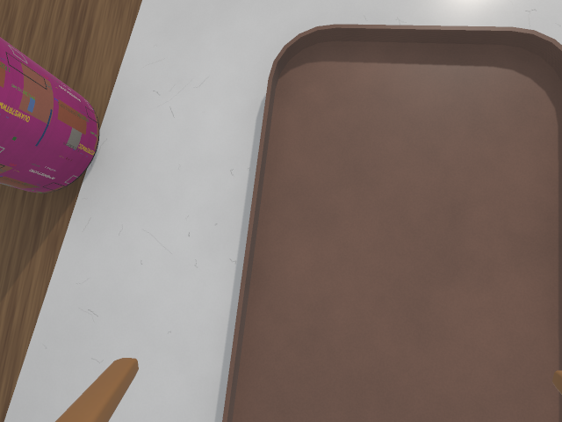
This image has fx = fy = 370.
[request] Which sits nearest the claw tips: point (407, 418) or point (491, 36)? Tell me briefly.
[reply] Point (407, 418), it's closer.
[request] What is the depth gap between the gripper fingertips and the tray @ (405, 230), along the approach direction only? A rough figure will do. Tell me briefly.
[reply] The tray is 101 mm ahead.
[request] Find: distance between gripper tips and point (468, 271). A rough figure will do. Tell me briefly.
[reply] Close to 116 mm.
